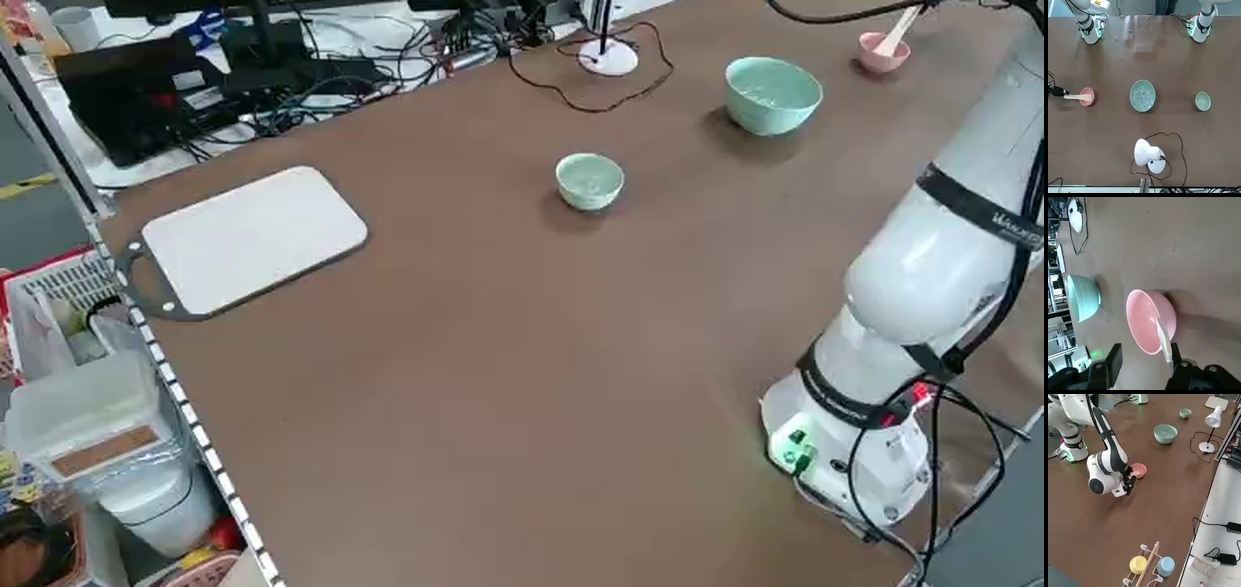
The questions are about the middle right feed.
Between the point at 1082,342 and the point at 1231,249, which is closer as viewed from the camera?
the point at 1231,249

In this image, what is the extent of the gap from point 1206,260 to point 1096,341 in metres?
0.843

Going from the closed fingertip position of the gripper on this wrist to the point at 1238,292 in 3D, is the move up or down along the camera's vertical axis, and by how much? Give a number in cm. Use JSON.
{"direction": "up", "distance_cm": 5.7}

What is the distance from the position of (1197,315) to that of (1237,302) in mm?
70

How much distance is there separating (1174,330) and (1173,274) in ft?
0.320

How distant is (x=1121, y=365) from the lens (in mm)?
144

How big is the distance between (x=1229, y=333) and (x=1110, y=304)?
0.449m

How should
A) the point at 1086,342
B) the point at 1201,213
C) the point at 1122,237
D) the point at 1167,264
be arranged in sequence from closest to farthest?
the point at 1201,213, the point at 1167,264, the point at 1122,237, the point at 1086,342

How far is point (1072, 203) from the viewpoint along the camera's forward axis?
686 millimetres

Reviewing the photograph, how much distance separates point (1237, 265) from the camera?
17.9 centimetres

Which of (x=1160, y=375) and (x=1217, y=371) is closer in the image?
(x=1217, y=371)

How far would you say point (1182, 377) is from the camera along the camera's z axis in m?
0.087

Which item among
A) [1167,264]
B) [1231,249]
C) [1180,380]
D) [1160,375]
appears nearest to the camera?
[1180,380]

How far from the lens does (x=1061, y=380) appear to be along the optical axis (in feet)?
0.311

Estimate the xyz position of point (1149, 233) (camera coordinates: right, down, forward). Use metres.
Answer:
(0.010, -0.122, 0.313)

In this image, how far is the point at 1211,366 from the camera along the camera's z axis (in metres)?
0.099

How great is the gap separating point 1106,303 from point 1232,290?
500 millimetres

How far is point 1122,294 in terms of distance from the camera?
0.475 meters

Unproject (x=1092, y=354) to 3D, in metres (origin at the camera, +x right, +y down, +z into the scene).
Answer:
(-0.341, 0.404, 1.050)

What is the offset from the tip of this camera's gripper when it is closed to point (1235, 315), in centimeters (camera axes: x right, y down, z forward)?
(11.5, -2.7, 3.5)

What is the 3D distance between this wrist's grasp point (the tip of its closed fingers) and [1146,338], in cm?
16.3

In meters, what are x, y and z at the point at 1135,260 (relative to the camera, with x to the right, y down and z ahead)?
(-0.021, -0.079, 0.378)

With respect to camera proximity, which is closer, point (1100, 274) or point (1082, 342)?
point (1100, 274)

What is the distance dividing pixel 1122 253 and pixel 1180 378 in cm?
38.6

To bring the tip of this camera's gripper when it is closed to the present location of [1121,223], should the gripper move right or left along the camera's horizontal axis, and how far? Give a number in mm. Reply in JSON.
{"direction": "left", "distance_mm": 61}

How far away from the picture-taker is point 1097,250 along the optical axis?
0.606m

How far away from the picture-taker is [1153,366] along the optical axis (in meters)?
0.391
